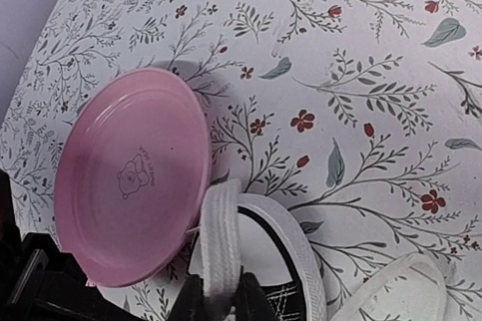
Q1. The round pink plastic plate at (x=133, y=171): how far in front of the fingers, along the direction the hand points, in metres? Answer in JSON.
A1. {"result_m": 0.188}

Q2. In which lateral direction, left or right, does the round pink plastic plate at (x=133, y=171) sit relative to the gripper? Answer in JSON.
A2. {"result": "left"}

